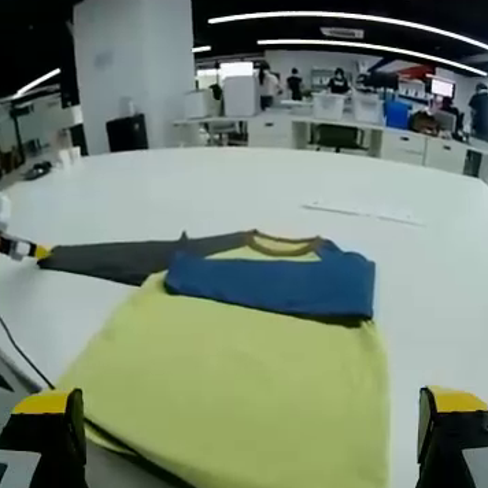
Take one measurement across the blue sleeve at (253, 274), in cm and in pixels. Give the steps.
True size ≈ 31.8 cm
Edge pixels: (169, 269), (374, 283)
Apparent size = √((374 - 169)² + (283 - 269)²) = 205 px
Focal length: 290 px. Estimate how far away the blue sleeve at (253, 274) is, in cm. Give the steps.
Distance = focal length × true size / apparent size = 290 × 31.8 / 205 = 45.0 cm
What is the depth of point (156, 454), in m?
0.21
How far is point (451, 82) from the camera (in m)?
3.32
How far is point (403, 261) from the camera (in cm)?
46.7
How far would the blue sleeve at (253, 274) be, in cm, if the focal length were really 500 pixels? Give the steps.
Distance = focal length × true size / apparent size = 500 × 31.8 / 205 = 77.6 cm
